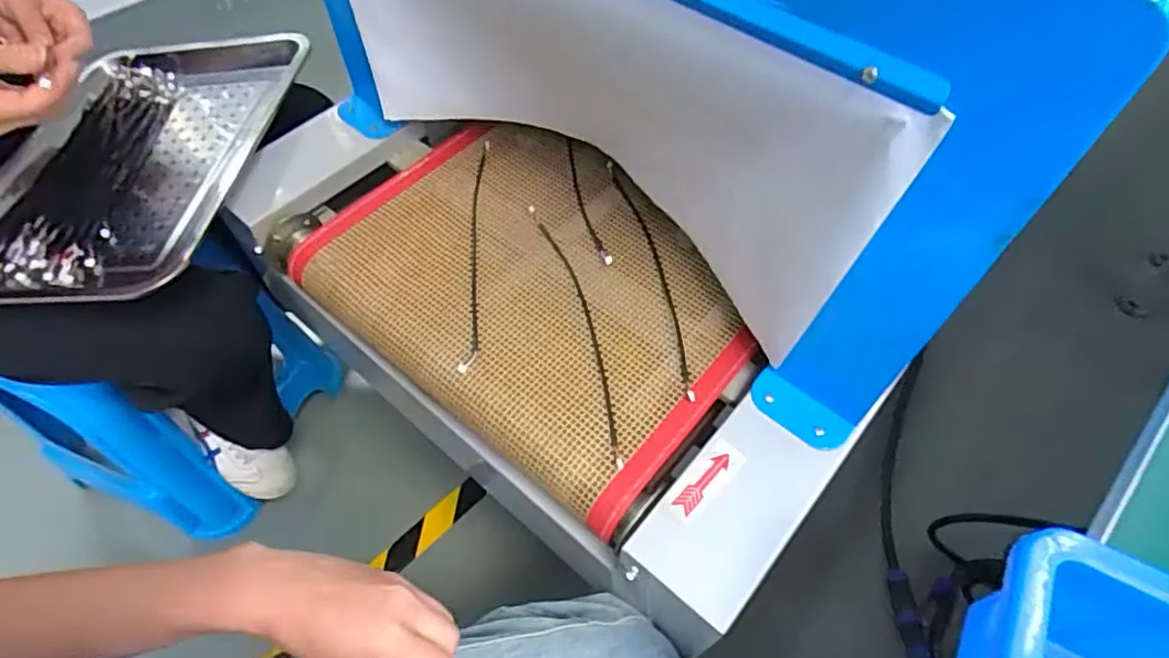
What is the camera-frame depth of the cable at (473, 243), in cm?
60.9
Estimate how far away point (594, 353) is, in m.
0.56
